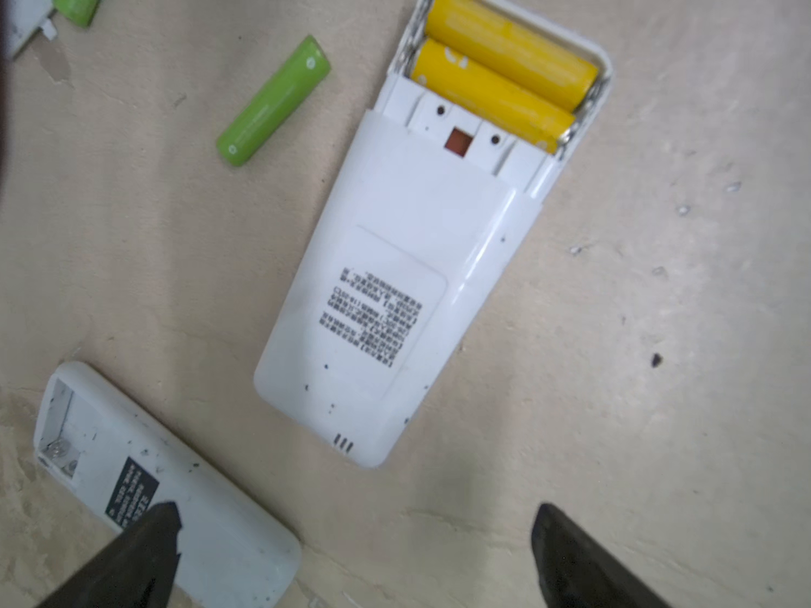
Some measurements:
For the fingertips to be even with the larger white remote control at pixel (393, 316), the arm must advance 3.5 cm.
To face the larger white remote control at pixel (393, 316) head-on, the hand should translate 1.3 cm to the right and 3.9 cm up.
